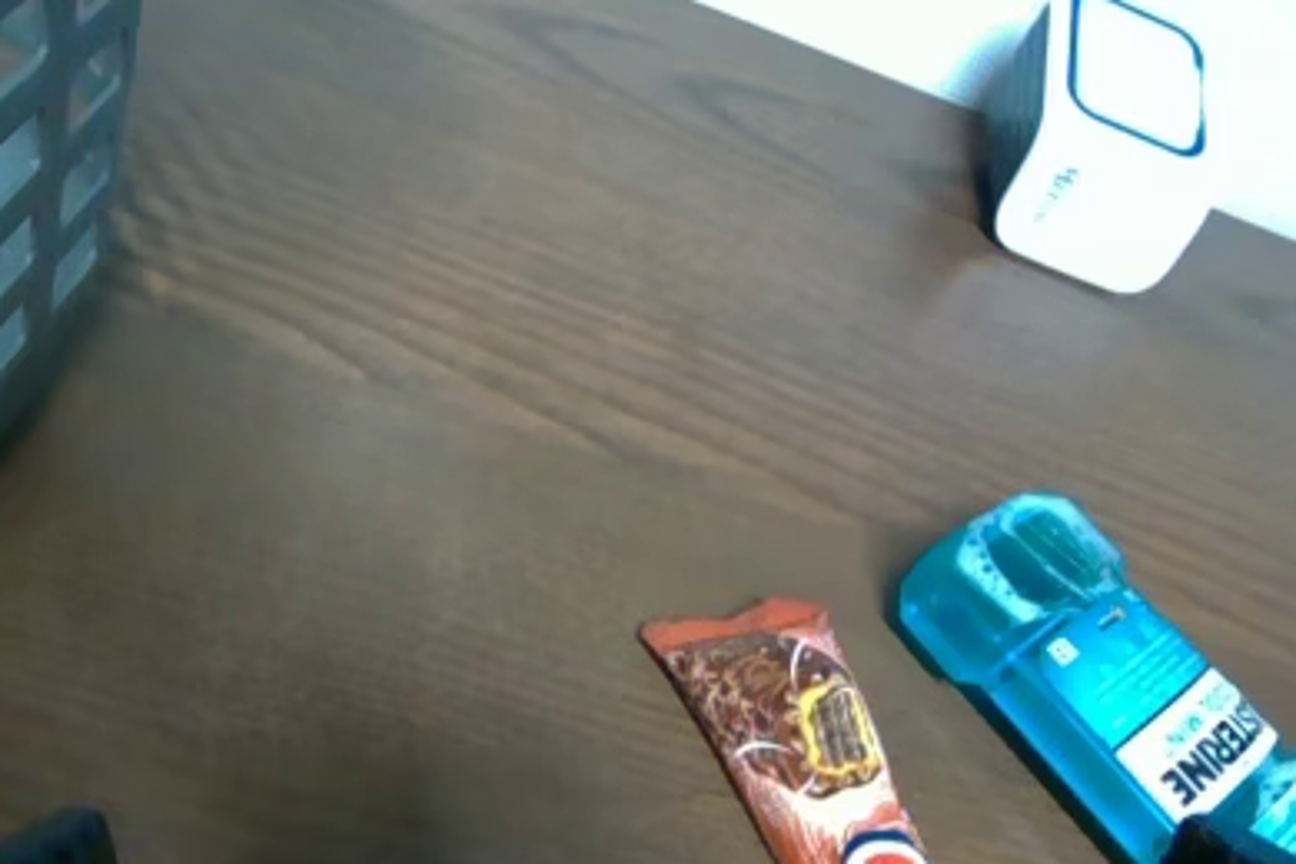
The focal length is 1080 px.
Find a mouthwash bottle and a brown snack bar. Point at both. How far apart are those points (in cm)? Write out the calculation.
Mouthwash bottle: at (1031, 623), depth: about 29.0 cm
Brown snack bar: at (759, 672), depth: about 26.6 cm
Gap in the image plane: about 7.7 cm
Depth gap = 29.0 - 26.6 = 2.4 cm
Distance = sqrt(gap in the image plane^2 + depth gap^2) = sqrt(7.7^2 + 2.4^2) = 8.1 cm
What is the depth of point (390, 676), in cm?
25.2
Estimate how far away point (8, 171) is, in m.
0.188
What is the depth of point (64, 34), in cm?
17.9
